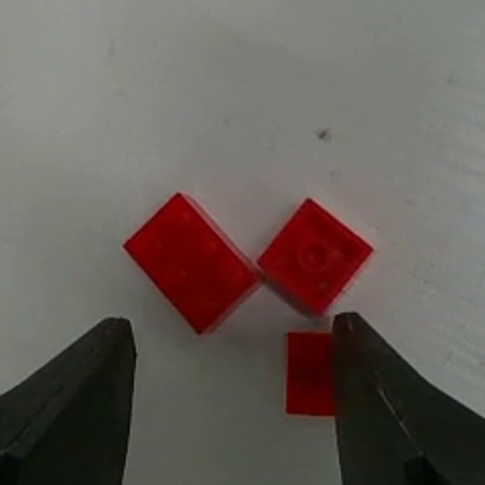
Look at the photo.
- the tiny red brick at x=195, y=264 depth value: 16 centimeters
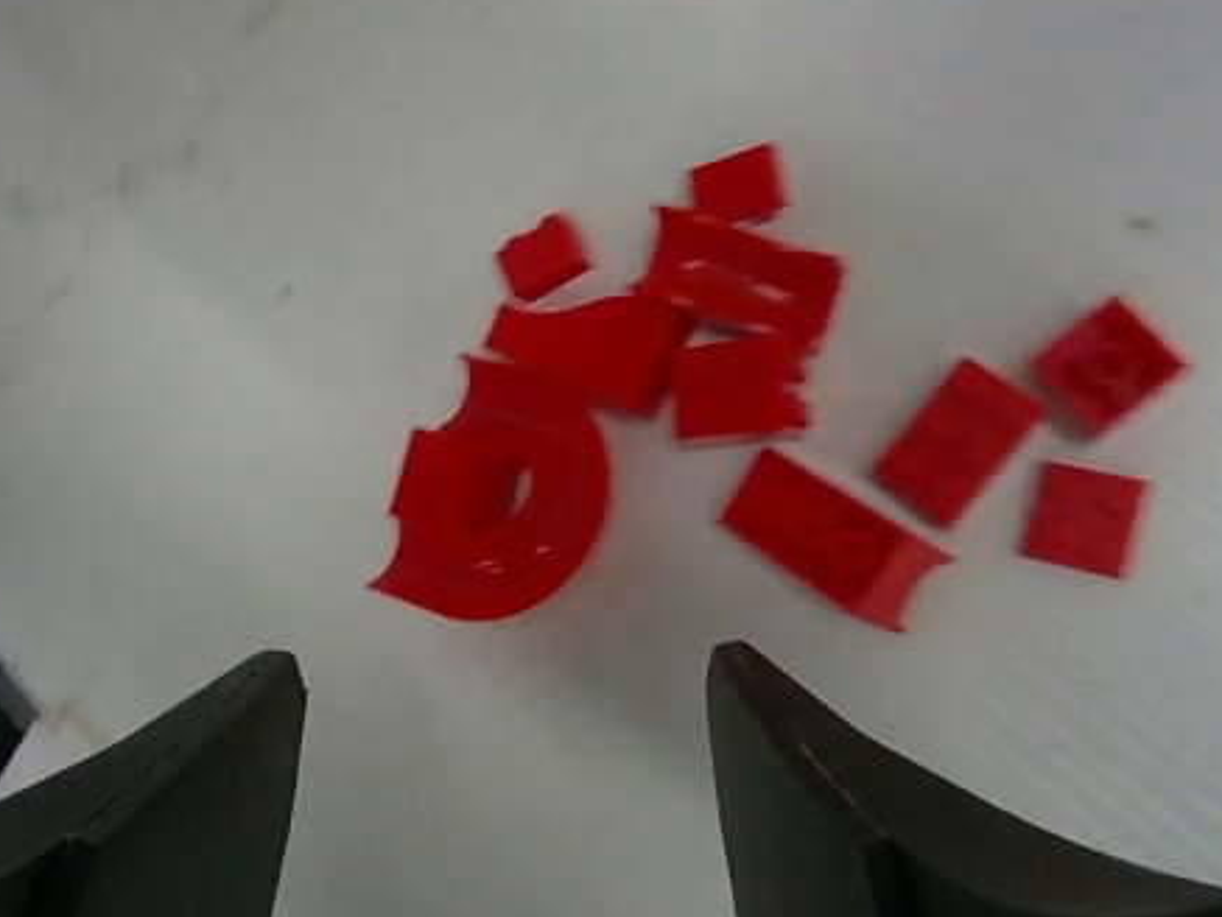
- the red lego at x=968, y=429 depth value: 17 centimeters
